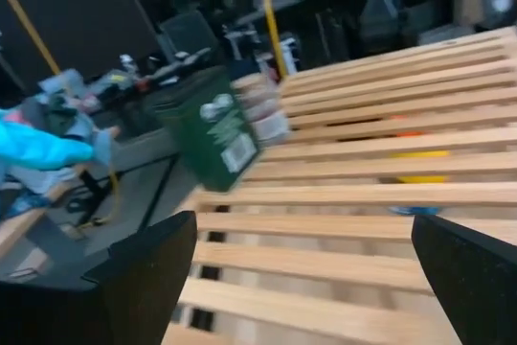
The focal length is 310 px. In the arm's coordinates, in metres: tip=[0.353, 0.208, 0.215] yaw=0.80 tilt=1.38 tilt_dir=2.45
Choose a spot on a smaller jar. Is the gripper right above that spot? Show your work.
Smaller jar: at (267, 109)
Going straight down, the gripper lands at: (336, 308)
Gap right in the image: about -0.019 m
Gap up in the image: about 0.174 m
Image right, in the arm's axes = (cos(yaw), sin(yaw)) = (cos(0.80), sin(0.80)) = (0.697, 0.717)
Image up, in the arm's axes = (-sin(yaw), cos(yaw)) = (-0.717, 0.697)
Move = gap right * image right + gap up * image up = -0.019 * (0.697, 0.717) + 0.174 * (-0.717, 0.697) = (-0.138, 0.108) m
Target = tip + move = (0.353, 0.208) + (-0.138, 0.108) = (0.215, 0.316) m
Distance to move = sqrt((-0.138)^2 + 0.108^2) = 0.175 m
Lined up (within 0.02 m)? 0.175 >= 0.02, so no
